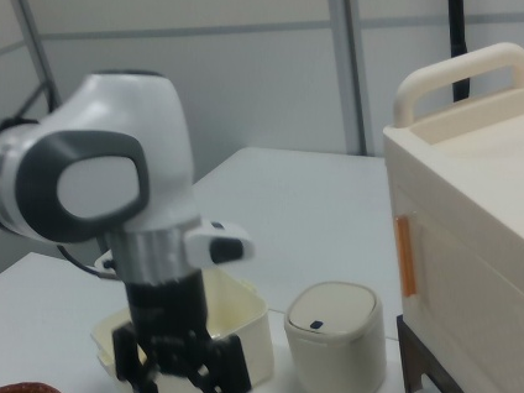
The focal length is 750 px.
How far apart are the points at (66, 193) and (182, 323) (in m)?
0.174
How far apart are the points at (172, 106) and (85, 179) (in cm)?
10.8
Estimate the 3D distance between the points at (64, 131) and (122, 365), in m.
0.271
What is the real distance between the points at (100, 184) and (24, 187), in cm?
5.8
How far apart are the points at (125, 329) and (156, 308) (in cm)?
8.9
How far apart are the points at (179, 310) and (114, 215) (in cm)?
11.9
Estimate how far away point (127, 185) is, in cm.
60.1
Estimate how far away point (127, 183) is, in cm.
60.1
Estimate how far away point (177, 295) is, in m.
0.675
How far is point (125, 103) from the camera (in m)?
0.609
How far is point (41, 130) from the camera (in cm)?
58.5
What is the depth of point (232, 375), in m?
0.688
